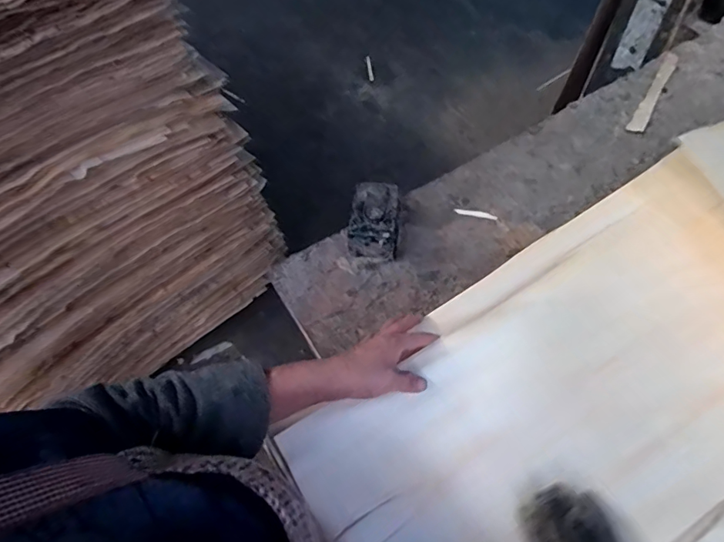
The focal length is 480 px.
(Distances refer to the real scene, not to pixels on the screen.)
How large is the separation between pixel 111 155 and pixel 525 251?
805 millimetres

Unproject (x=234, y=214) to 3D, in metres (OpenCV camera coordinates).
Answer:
(-0.334, -0.148, 1.247)

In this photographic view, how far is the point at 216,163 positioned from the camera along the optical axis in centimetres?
112.1

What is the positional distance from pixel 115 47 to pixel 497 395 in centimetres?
86.5

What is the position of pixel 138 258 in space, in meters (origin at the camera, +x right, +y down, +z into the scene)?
(-0.527, -0.030, 1.120)

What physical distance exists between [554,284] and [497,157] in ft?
1.002

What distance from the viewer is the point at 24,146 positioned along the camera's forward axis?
831mm

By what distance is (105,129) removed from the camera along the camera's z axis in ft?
2.995

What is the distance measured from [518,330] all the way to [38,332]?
1022 mm

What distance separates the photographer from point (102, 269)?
107.1 cm

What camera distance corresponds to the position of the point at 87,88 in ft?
2.810

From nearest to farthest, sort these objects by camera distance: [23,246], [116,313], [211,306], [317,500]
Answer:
[317,500]
[23,246]
[116,313]
[211,306]

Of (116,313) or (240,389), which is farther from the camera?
(116,313)

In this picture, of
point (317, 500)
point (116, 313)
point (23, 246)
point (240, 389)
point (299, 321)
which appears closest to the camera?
point (240, 389)

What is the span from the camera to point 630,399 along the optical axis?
526 millimetres

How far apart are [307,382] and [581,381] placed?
0.312 meters

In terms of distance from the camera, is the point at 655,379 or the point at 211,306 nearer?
the point at 655,379

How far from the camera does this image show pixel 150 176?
102.4 cm

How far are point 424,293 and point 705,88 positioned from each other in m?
0.666

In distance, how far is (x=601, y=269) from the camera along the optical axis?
61.2 cm

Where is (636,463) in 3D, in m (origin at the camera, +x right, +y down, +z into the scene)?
(0.284, 0.200, 0.492)

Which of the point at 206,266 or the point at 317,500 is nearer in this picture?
the point at 317,500

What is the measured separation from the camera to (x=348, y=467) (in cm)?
48.6
